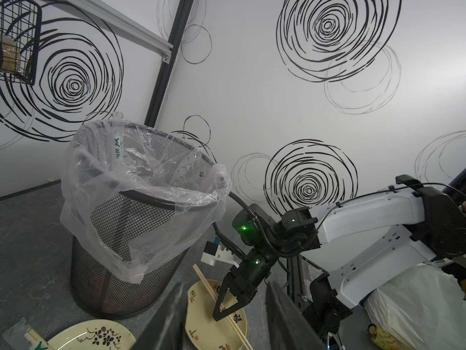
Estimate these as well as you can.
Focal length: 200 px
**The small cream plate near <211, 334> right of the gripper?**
Nope.

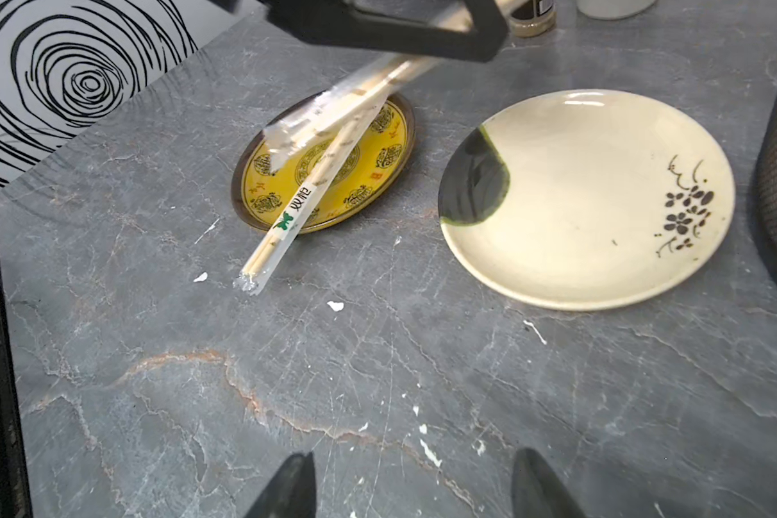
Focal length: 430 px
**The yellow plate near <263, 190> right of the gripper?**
Nope.

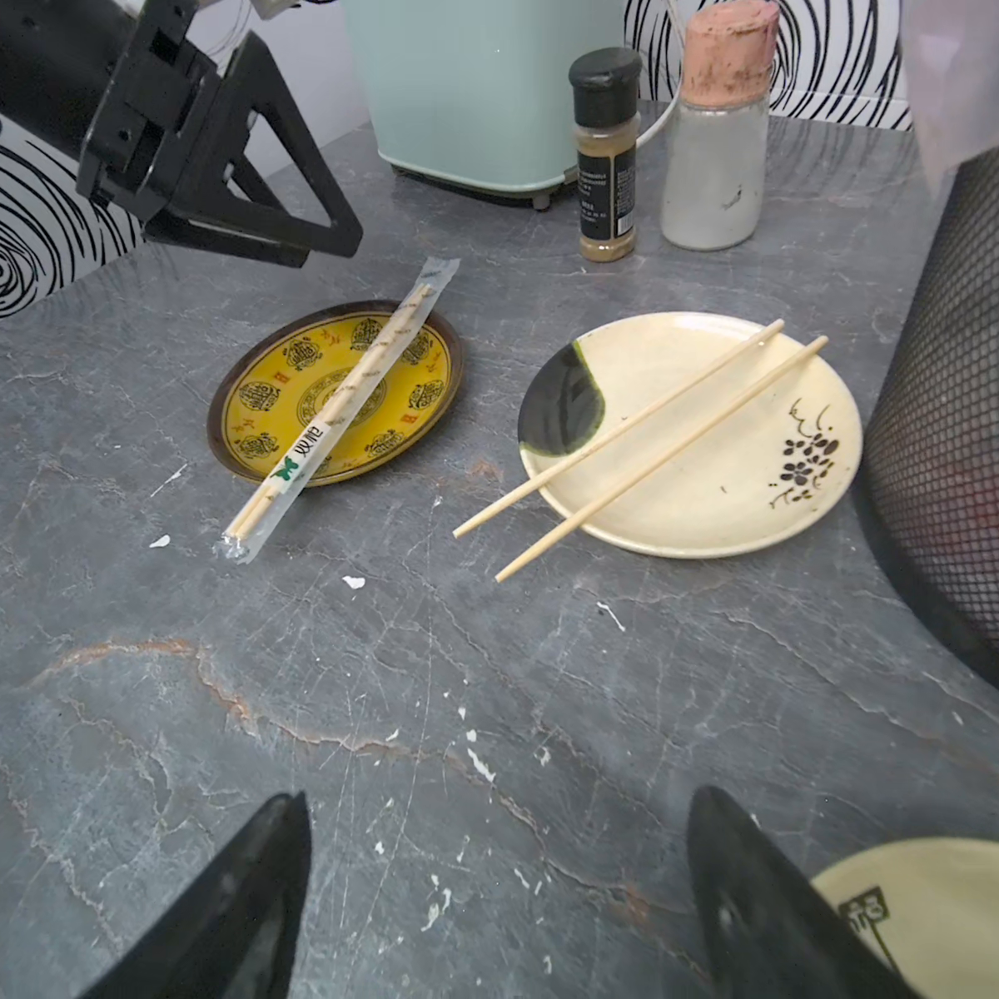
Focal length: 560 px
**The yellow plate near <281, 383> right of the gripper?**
Nope.

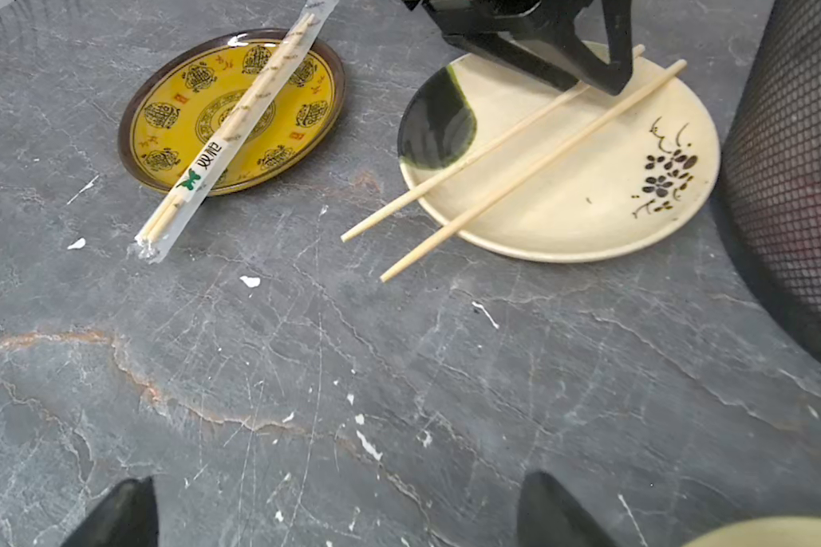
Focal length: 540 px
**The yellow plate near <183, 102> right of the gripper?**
Nope.

